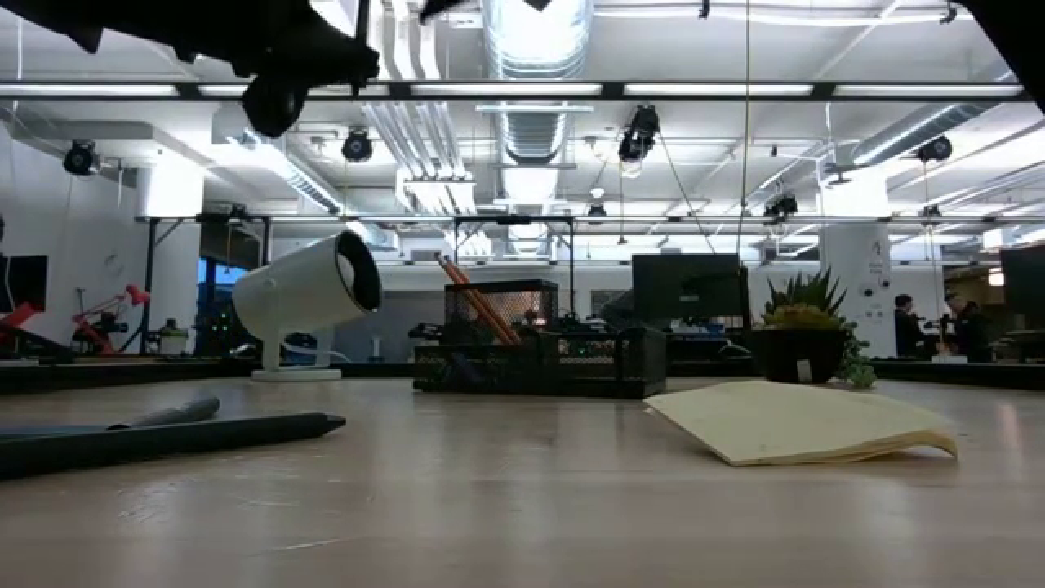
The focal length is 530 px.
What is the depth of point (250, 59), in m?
0.418
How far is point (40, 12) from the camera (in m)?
0.397
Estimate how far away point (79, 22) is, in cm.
37.9
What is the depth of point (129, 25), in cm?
38.6
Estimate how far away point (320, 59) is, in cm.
40.4
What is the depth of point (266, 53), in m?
0.428
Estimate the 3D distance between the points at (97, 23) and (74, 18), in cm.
2.3
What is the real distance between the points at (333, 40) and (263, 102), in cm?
9.5
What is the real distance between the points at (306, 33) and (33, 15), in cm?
21.3
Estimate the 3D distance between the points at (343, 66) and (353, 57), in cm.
1.6
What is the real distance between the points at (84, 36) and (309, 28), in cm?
15.9
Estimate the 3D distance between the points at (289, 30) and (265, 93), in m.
0.085
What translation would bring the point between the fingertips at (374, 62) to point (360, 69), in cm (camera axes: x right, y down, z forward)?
-1.1, 0.7, -0.3
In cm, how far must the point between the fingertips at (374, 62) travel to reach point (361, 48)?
1.4
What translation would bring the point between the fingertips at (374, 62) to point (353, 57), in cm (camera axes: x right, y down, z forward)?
-1.2, 0.3, -1.5
